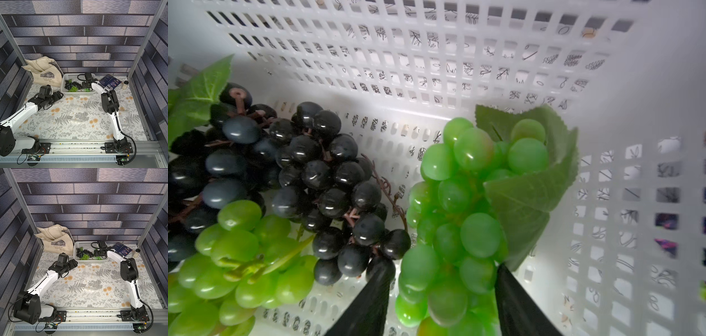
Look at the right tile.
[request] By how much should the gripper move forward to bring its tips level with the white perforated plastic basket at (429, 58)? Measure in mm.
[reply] Roughly 73 mm.
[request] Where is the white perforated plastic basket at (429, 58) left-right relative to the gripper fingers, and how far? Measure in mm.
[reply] Left by 7 mm.
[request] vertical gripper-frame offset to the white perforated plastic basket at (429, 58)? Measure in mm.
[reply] Up by 93 mm.
